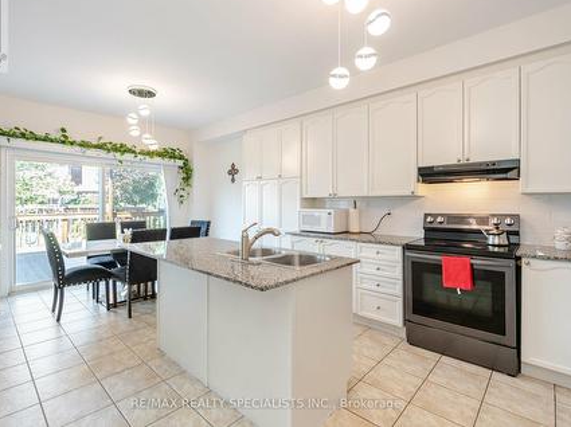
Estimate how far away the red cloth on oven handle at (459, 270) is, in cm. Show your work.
Edges: (458, 256), (458, 290)
Real span ≈ 27.2 cm
Span in the image = 290 − 256 = 34 px
Focal length ≈ 290 px
Distance from the camera = focal length × real span / span in the image = 290 × 27.2 / 34 = 232.0 cm
